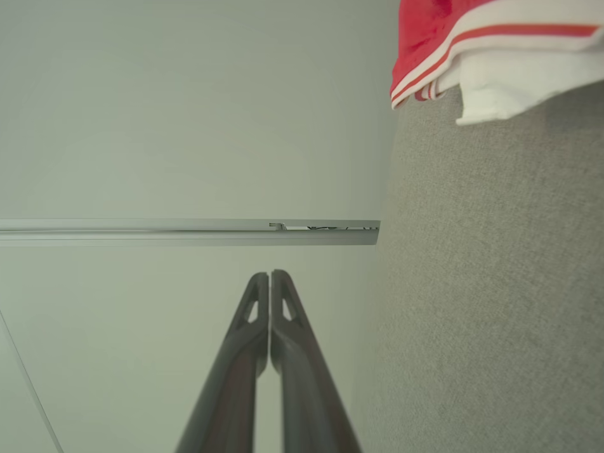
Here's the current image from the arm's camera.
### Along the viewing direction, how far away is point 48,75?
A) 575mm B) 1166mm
A

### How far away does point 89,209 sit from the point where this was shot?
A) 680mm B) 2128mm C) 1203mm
A

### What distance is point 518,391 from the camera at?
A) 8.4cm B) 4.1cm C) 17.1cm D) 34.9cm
C

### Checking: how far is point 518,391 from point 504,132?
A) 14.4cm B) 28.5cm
A

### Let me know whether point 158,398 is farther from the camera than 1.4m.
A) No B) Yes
A

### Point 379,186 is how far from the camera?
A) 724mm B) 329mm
A

